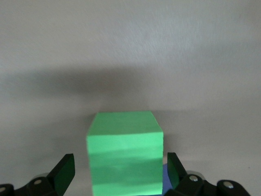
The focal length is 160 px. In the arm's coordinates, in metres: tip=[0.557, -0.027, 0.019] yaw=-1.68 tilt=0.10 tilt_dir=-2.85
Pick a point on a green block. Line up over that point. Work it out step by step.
Green block: at (124, 153)
Spot straight below the gripper: (120, 156)
Offset right in the picture ≈ 0.004 m
Offset up in the picture ≈ 0.027 m
Picture right, in the arm's axes = (cos(yaw), sin(yaw)) = (cos(-1.68), sin(-1.68)) = (-0.109, -0.994)
Picture up, in the arm's axes = (-sin(yaw), cos(yaw)) = (0.994, -0.109)
Move = offset right * picture right + offset up * picture up = 0.004 * (-0.109, -0.994) + 0.027 * (0.994, -0.109) = (0.026, -0.007) m
Goal = tip + move = (0.557, -0.027) + (0.026, -0.007) = (0.583, -0.034) m
Length of the move = sqrt(0.026^2 + (-0.007)^2) = 0.027 m
Lined up already (within 0.02 m)? 0.027 >= 0.02, so no
